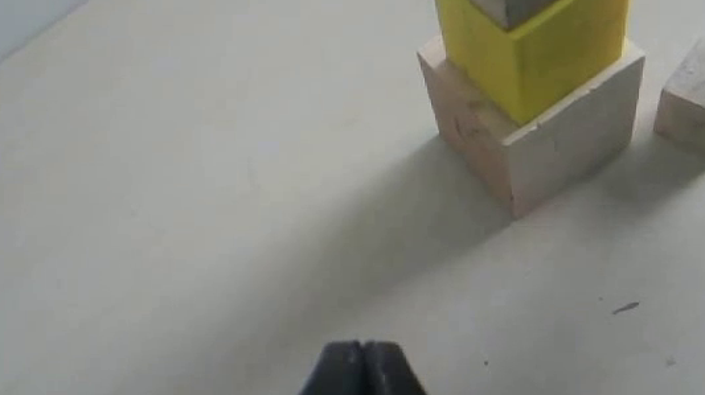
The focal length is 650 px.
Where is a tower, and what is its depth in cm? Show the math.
Position in the image: (537, 130)
Opposite edges: (423, 73), (642, 73)
Apparent size = 642 - 423 = 219 px
Actual size ≈ 10.8 cm
Depth = focal length × actual size / apparent size = 650 × 10.8 / 219 = 32.1 cm
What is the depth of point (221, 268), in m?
0.415
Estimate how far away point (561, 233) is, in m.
0.363
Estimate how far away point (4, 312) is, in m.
0.448
